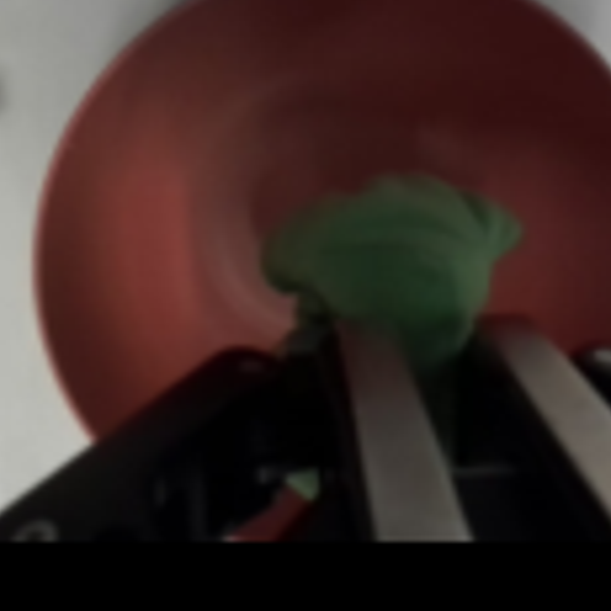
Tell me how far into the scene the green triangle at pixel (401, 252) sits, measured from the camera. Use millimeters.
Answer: 131mm
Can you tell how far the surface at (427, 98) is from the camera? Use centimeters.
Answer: 20.3cm
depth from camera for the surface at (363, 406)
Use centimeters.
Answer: 9.5cm
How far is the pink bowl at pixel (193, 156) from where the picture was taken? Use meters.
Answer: 0.205m
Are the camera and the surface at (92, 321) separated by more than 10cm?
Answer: Yes
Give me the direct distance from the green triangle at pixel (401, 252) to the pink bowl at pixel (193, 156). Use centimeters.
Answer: 10.0cm
